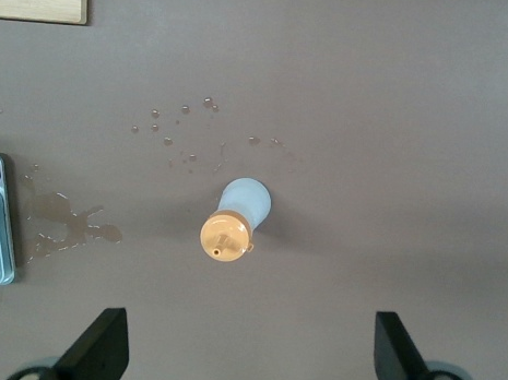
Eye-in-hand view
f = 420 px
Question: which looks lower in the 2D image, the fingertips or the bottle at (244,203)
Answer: In the 2D image, the fingertips appear lower than the bottle at (244,203).

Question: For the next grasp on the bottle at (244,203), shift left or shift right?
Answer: Looks like left.

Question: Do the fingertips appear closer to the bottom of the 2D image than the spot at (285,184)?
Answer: Yes.

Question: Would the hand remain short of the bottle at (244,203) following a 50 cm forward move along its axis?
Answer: No.

